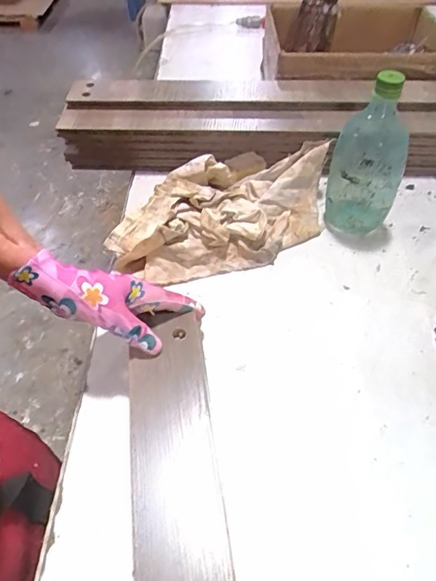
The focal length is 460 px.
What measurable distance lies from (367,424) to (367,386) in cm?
4.3

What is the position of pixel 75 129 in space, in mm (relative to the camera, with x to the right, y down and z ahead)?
(-221, -250, 721)

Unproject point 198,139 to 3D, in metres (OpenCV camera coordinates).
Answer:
(-0.030, -0.231, 0.707)

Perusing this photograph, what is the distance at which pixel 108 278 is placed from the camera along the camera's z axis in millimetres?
445

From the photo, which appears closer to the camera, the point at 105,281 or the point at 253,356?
the point at 105,281

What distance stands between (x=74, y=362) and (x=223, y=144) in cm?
108.0

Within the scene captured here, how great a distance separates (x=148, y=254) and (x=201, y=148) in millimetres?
219

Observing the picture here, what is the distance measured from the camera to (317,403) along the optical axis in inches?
18.56

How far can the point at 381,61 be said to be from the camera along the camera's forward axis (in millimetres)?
708

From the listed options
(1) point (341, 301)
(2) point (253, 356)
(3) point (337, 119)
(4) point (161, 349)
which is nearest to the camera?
(4) point (161, 349)

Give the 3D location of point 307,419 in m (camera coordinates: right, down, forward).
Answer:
(0.089, 0.129, 0.461)

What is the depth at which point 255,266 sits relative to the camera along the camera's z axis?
1.984ft

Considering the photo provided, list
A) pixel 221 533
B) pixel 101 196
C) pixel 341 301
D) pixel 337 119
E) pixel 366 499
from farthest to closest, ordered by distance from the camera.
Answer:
pixel 101 196
pixel 337 119
pixel 341 301
pixel 366 499
pixel 221 533

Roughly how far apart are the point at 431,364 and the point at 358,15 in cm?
65.2

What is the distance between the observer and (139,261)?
59.3 cm

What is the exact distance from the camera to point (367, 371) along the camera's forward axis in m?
0.492

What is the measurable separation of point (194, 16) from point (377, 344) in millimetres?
1142

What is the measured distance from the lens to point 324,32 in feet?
2.535

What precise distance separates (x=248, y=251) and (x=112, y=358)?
8.86 inches

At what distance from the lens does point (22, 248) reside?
0.430 m

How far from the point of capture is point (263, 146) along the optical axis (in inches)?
27.69

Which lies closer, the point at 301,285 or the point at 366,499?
the point at 366,499

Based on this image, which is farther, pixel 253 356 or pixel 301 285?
pixel 301 285
